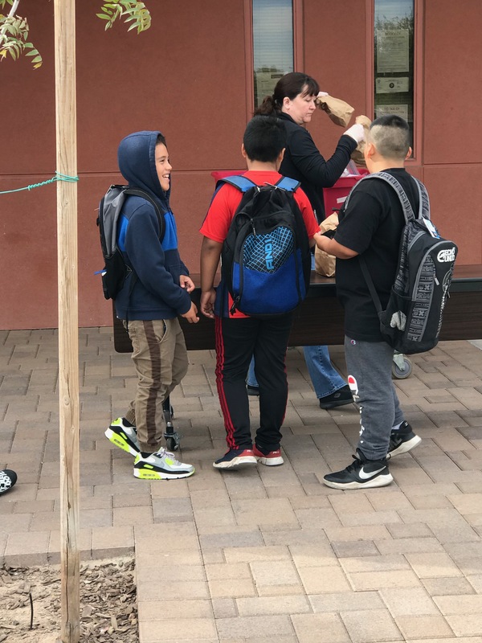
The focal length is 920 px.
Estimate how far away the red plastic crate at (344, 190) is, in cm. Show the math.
Opposite edges: (363, 168), (324, 218)
Actual size: about 37.7 cm
Apparent size = sqrt((363 - 324)^2 + (218 - 168)^2) = 63 px
Depth = focal length * actual size / apparent size = 920 * 37.7 / 63 = 550.5 cm
